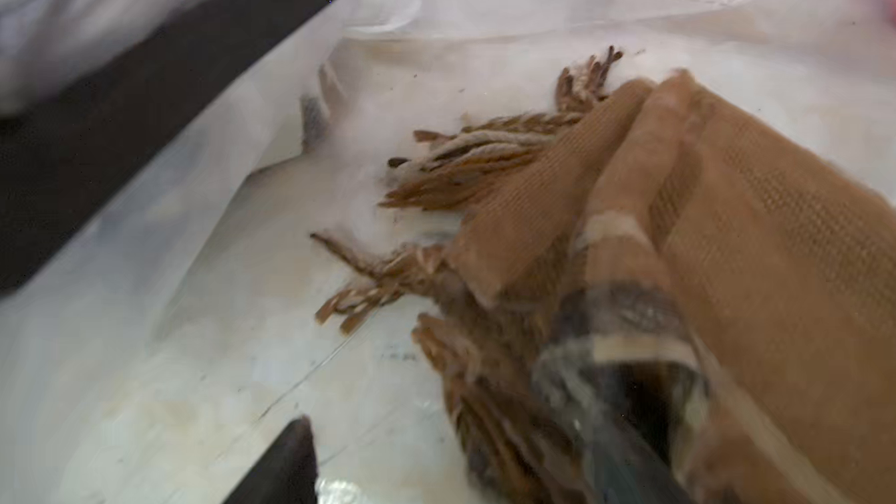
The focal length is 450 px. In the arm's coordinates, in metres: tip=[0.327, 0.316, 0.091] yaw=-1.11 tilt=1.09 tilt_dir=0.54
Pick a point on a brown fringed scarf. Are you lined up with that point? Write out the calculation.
Brown fringed scarf: at (810, 255)
Going straight down, the gripper lands at: (481, 490)
Gap right in the picture ≈ 0.096 m
Gap up in the picture ≈ 0.046 m
Picture right, in the arm's axes = (cos(yaw), sin(yaw)) = (cos(-1.11), sin(-1.11)) = (0.445, -0.896)
Picture up, in the arm's axes = (-sin(yaw), cos(yaw)) = (0.896, 0.445)
Move = gap right × picture right + gap up × picture up = 0.096 × (0.445, -0.896) + 0.046 × (0.896, 0.445) = (0.084, -0.066) m
Target = tip + move = (0.327, 0.316) + (0.084, -0.066) = (0.411, 0.250) m
Length of the move = √(0.084² + (-0.066)²) = 0.107 m
Lined up (within 0.02 m)? 0.107 ≥ 0.02, so no
